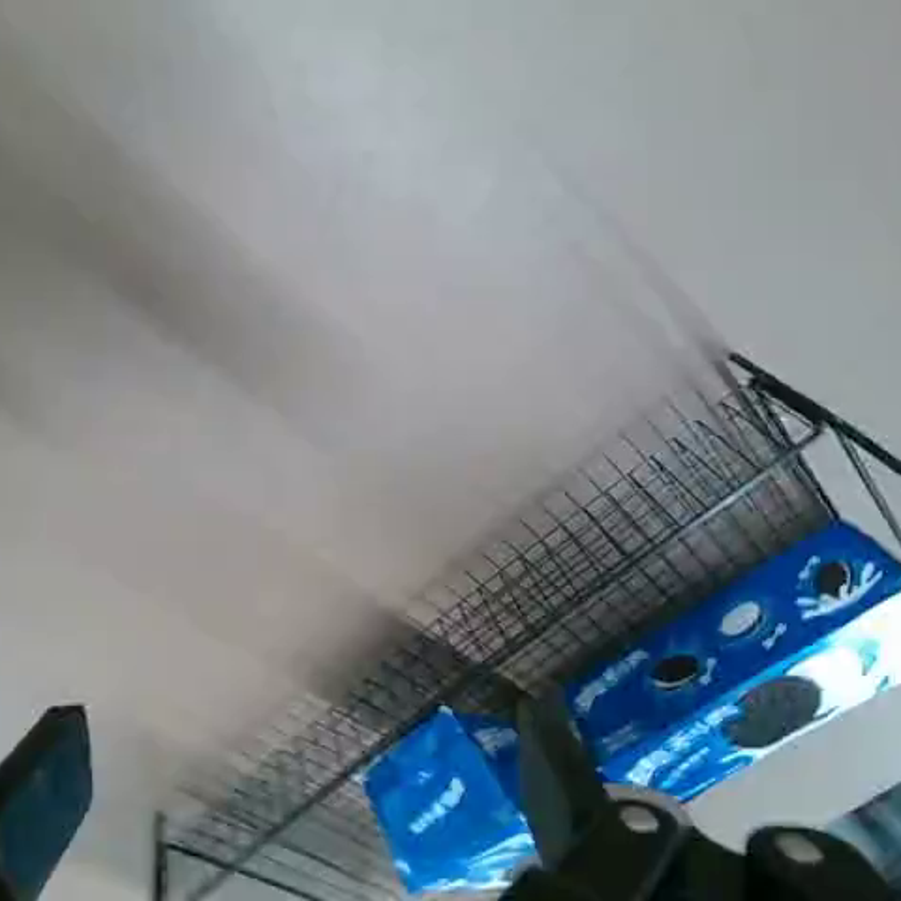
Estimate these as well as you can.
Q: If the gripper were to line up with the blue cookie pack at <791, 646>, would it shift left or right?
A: right
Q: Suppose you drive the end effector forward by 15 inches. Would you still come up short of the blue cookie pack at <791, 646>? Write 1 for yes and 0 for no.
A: 0
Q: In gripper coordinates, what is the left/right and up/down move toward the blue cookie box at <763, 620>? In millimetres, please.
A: 211 millimetres to the right, then 50 millimetres down
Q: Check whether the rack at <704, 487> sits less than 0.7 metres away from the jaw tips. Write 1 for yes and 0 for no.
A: 1
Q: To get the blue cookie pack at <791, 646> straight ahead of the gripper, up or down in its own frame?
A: down
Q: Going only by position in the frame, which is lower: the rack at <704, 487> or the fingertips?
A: the fingertips
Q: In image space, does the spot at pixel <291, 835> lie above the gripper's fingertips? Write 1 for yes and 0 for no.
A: 0
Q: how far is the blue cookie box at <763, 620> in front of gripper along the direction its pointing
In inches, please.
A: 7.7 inches
